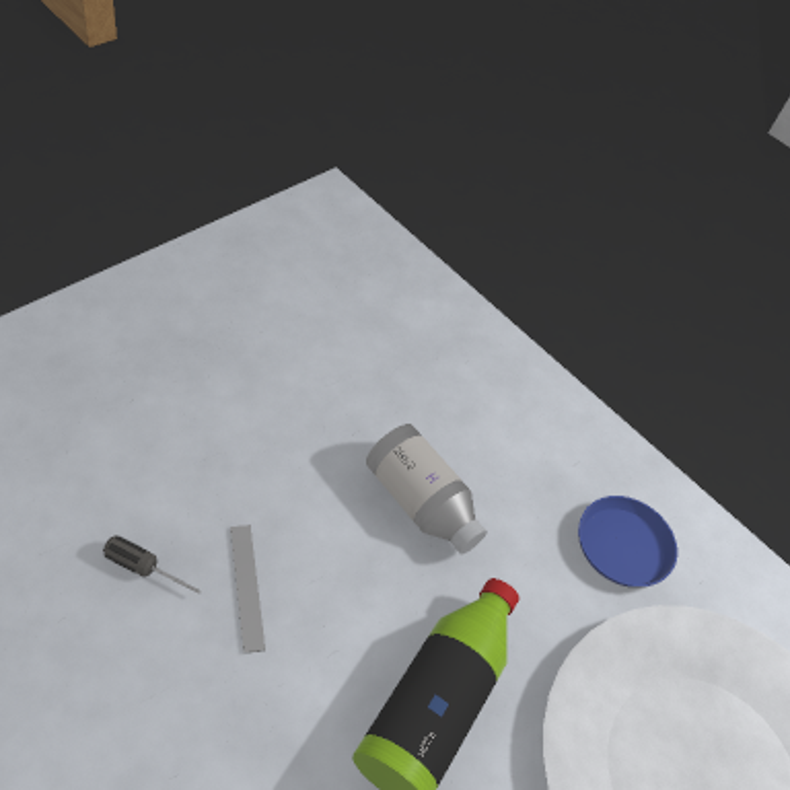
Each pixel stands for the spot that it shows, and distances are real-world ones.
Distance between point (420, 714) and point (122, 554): 27.0 cm
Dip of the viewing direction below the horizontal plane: 52°
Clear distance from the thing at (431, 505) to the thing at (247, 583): 11.7 cm
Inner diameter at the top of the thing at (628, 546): 8.6 cm
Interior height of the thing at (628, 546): 1.3 cm
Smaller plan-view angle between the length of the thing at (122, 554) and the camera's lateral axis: 24°
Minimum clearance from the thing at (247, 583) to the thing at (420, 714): 10.5 cm
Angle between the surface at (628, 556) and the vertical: 90°
